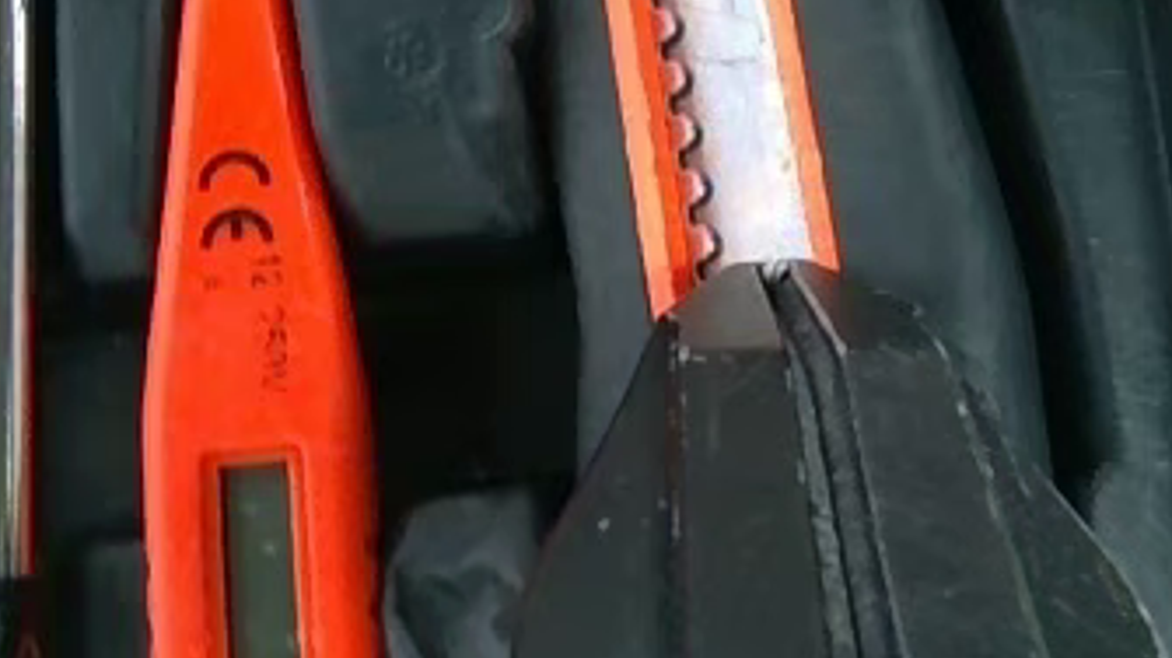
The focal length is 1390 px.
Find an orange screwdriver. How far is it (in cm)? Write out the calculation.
Position in the image: (257, 404)
Edge pixels: (149, 384), (362, 375)
Size in pixels = sqrt((362 - 149)^2 + (384 - 375)^2) = 213 px
Actual size ≈ 1.6 cm
Distance from the camera = focal length * actual size / size in pixels = 1390 * 1.6 / 213 = 10.4 cm
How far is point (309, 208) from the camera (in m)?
0.109
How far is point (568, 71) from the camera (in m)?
0.112
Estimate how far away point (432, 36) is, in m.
0.110
